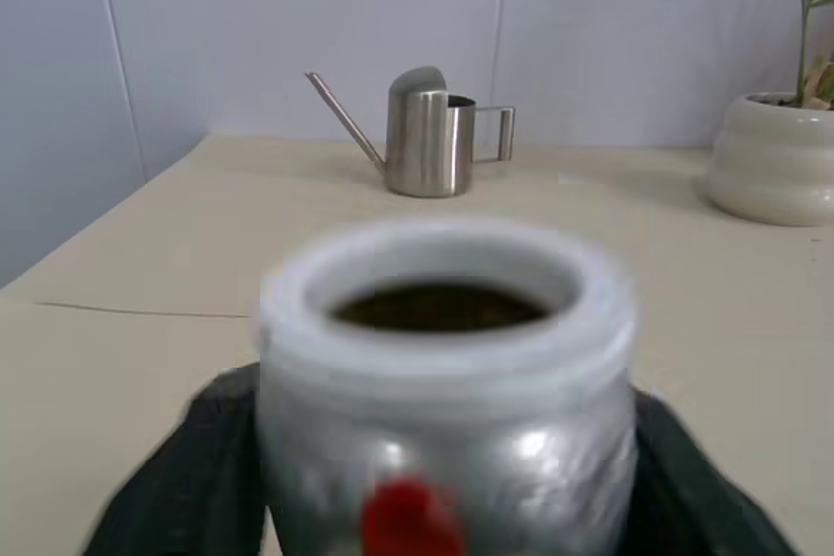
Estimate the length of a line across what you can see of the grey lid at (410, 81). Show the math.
Physical size ~ 4.2 cm
Opposite edges: (392, 83), (442, 78)
Apparent size = sqrt((442 - 392)**2 + (83 - 78)**2) = 50 px
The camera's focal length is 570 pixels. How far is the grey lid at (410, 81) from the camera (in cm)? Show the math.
Depth = focal length * physical size / apparent size = 570 * 4.2 / 50 = 47.9 cm
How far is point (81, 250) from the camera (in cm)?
38.1
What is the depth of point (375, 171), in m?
0.547
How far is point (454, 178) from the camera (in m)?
0.478
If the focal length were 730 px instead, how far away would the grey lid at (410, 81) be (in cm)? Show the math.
Depth = focal length * physical size / apparent size = 730 * 4.2 / 50 = 61.3 cm
